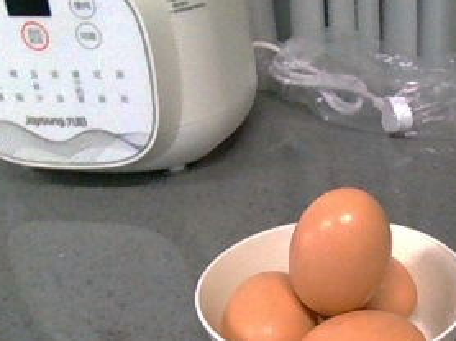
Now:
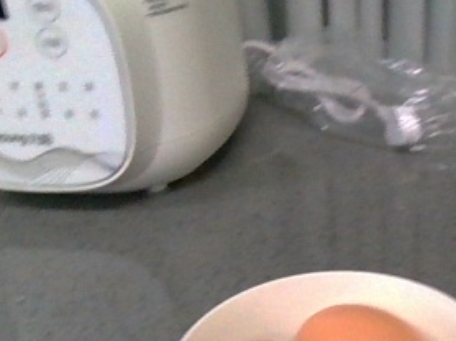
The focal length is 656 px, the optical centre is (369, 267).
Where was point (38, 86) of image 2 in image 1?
[75, 74]
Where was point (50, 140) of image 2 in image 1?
[84, 122]
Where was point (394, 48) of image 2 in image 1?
[389, 47]
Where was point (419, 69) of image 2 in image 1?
[411, 62]
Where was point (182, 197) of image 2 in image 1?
[199, 176]
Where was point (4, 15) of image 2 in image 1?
[47, 12]
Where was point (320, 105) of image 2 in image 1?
[322, 98]
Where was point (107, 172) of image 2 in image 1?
[134, 151]
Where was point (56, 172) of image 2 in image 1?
[89, 151]
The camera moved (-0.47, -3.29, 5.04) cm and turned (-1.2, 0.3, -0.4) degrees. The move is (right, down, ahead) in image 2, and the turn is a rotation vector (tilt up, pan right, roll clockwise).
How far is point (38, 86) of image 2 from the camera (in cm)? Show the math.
Same point in image 1: (75, 74)
Lens distortion: small
Without the rotation = (75, 74) rotated by (1.2, -0.3, 0.4) degrees = (70, 56)
Shift in x = 70 - 38 = 32 px
Pixels from centre = 70 - 369 = -299 px
Depth = (focal length × move right - pixels from centre × move ahead) / shift = (656 × (-0.47) - (-299) × 5.04) / 32 = (-308.32 - (-1506.96)) / 32 = 1198.64 / 32 = 37.5 cm
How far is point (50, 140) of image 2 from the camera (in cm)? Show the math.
Same point in image 1: (84, 122)
Lens distortion: small
Without the rotation = (84, 122) rotated by (1.2, -0.3, 0.4) degrees = (80, 105)
Shift in y = 105 - 140 = -35 px
Pixels from centre = 105 - 267 = -162 px
Depth = (focal length × move down - pixels from centre × move ahead) / shift = (656 × (-3.29) - (-162) × 5.04) / (-35) = (-2158.24 - (-816.48)) / (-35) = -1341.76 / (-35) = 38.3 cm
